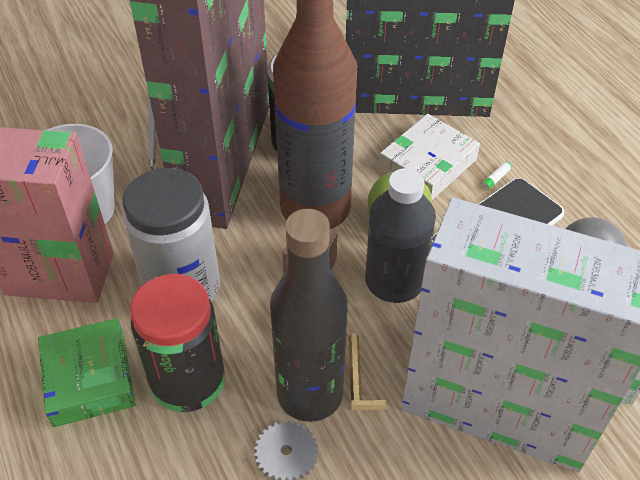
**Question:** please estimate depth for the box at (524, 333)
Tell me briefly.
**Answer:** The box at (524, 333) sits 581 mm from the camera.

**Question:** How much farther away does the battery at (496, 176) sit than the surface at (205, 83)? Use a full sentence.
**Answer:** The range offset of the battery at (496, 176) beyond the surface at (205, 83) is 187 mm.

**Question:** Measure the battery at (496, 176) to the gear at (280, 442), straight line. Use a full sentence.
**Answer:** The segment joining the battery at (496, 176) and the gear at (280, 442) has a length of 384 mm.

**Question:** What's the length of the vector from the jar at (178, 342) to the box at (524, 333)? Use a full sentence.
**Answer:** In the real scene, the jar at (178, 342) and the box at (524, 333) are separated by 262 mm, point to point.

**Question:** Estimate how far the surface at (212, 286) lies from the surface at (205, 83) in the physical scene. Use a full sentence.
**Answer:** The segment joining the surface at (205, 83) and the surface at (212, 286) has a length of 193 mm.

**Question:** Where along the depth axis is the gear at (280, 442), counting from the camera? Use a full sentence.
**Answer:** From the viewpoint of this photo, the gear at (280, 442) is 703 mm away.

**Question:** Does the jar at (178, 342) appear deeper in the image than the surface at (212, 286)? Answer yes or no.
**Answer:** no

